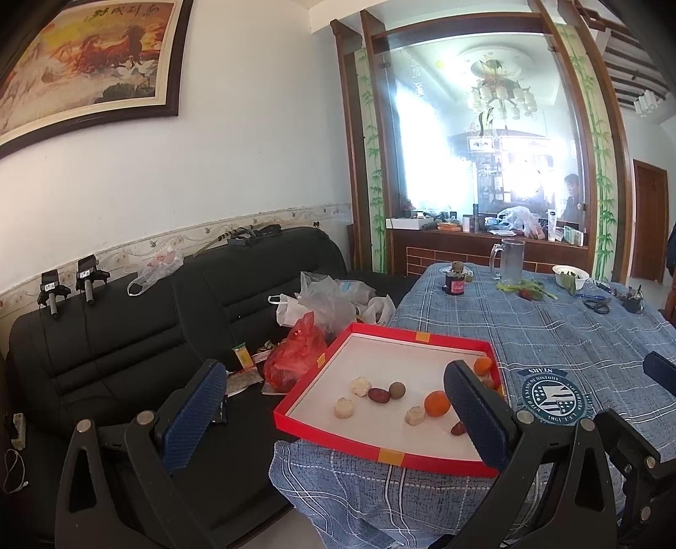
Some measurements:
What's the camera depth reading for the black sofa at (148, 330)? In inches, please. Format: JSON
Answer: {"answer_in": 29.7}
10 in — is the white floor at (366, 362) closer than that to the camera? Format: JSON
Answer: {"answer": false}
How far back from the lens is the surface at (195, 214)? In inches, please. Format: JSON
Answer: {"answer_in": 43.6}
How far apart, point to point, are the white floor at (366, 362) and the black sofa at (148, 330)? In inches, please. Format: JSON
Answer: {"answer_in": 31.6}
